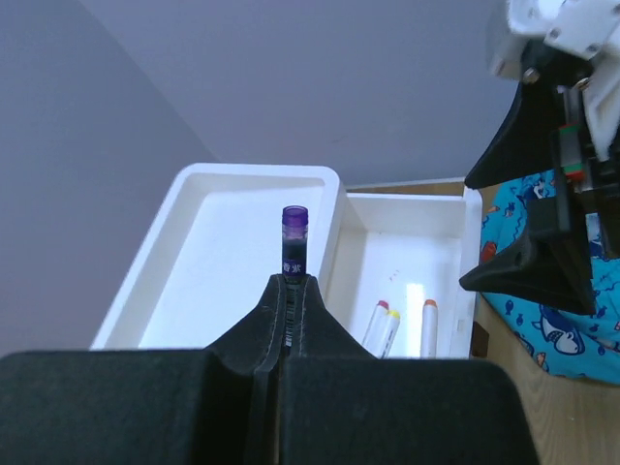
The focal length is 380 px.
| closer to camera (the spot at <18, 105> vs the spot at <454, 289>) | spot at <454, 289> |
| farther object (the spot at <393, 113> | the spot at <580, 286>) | spot at <393, 113> |
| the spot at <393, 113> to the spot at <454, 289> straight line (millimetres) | 341 |
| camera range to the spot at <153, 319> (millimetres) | 389 |
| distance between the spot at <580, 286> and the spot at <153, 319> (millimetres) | 365 |
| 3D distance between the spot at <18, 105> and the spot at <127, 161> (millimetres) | 158 |
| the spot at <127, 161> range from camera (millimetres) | 598 |
